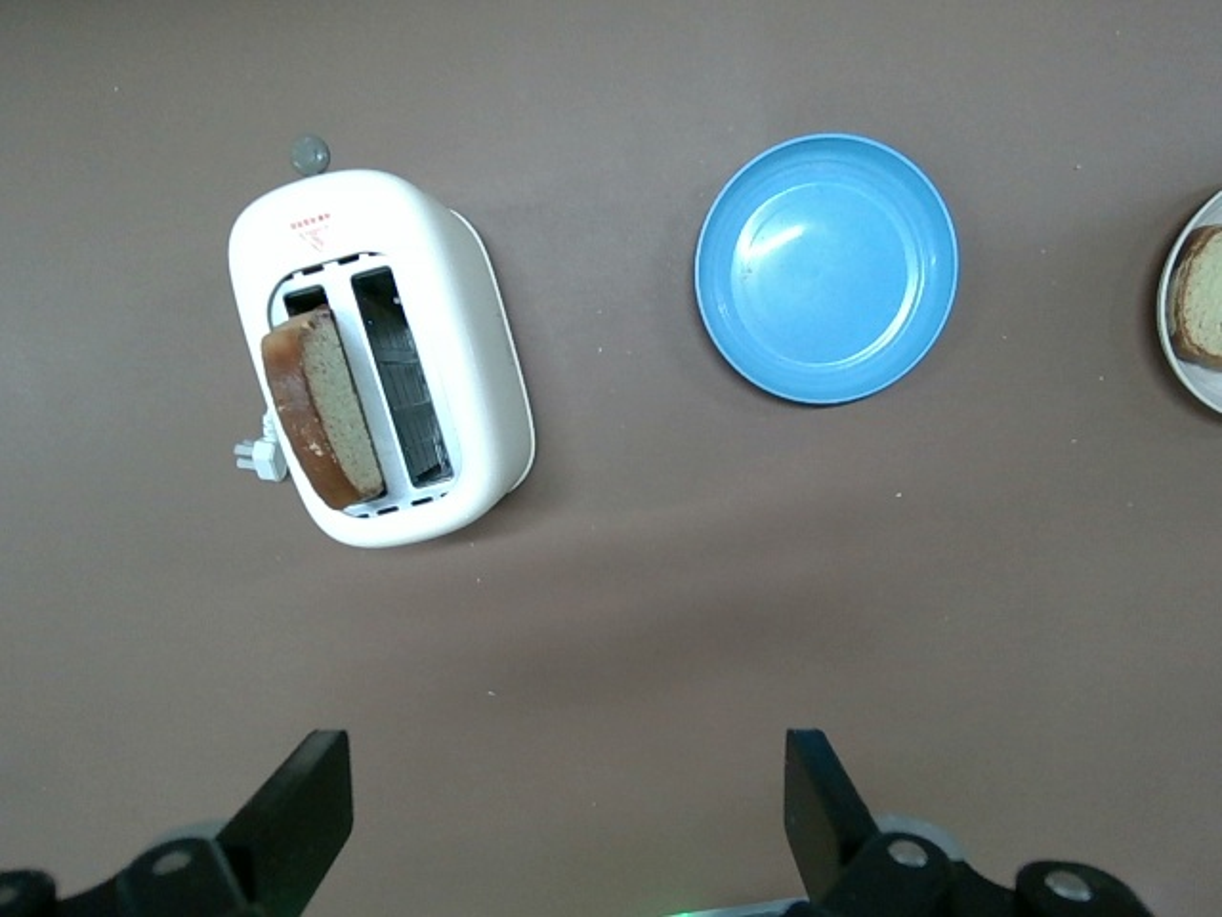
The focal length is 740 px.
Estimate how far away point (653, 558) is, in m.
0.614
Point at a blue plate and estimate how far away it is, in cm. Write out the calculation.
Position in the image: (825, 253)
Edges: (826, 134), (826, 402)
Apparent size = 402 - 134 = 268 px
True size: about 19.8 cm
Depth = focal length * true size / apparent size = 740 * 19.8 / 268 = 54.7 cm
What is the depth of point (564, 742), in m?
0.639
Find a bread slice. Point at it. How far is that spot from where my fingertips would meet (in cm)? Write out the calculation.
Where the fingertips would meet: at (570, 746), depth: about 16.4 cm
Bread slice: at (312, 386), depth: about 37.3 cm
Ahead = object depth - fingertip depth = 37.3 - 16.4 = 20.9 cm
Right of the fingertips: about -14.4 cm
Down from the fingertips: about -10.3 cm
Distance = sqrt(ahead^2 + right^2 + down^2) = sqrt(20.9^2 + (-14.4)^2 + (-10.3)^2) = 27.4 cm
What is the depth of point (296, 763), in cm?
13.5
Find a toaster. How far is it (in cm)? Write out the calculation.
Position in the image: (354, 243)
Edges: (337, 172), (419, 539)
Apparent size = sqrt((419 - 337)^2 + (539 - 172)^2) = 376 px
True size: about 21.7 cm
Depth = focal length * true size / apparent size = 740 * 21.7 / 376 = 42.7 cm
